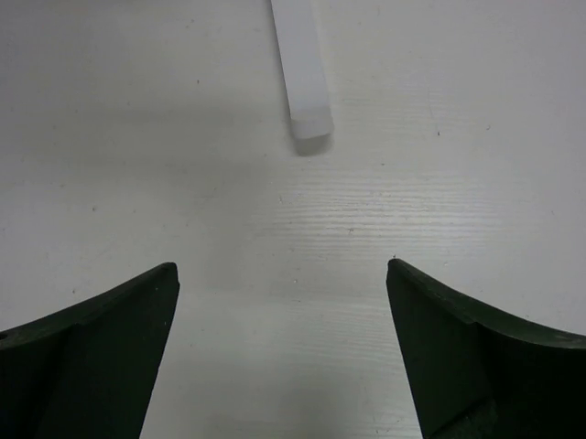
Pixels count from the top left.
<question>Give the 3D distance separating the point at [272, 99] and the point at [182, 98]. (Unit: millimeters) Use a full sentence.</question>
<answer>The distance separating the point at [272, 99] and the point at [182, 98] is roughly 73 mm.</answer>
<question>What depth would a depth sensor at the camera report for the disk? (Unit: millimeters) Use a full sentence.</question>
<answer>I can't see the disk here.</answer>
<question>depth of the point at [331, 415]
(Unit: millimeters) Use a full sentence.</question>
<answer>The distance from the camera to the point at [331, 415] is 239 mm.</answer>
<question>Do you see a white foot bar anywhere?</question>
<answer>yes</answer>
